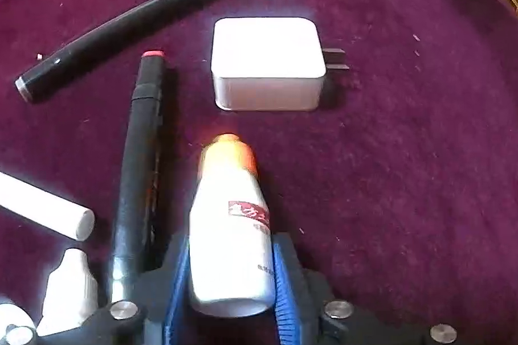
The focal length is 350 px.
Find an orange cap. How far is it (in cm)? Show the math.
Position in the image: (229, 156)
Edge pixels: (203, 153), (253, 155)
Span in the image = √((253 - 203)² + (155 - 153)²) = 50 px
Actual span ≈ 2.0 cm
Distance from the camera = focal length × actual span / span in the image = 350 × 2.0 / 50 = 14.0 cm
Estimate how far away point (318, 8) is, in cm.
21.3
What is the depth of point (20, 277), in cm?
12.4
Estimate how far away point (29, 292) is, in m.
0.120
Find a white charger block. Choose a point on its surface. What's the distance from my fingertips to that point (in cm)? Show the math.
Where the fingertips would meet: pixel (231, 249), depth ≈ 12.9 cm
White charger block: pixel (268, 64), depth ≈ 15.1 cm
Forward = object depth - fingertip depth = 15.1 - 12.9 = 2.2 cm
Right of the fingertips ≈ 1.7 cm
Down from the fingertips ≈ -7.6 cm
Straight-line distance = √(forward² + right² + down²) = √(2.2² + 1.7² + (-7.6)²) = 8.1 cm
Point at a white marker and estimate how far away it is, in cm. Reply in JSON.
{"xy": [2, 187], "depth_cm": 13.5}
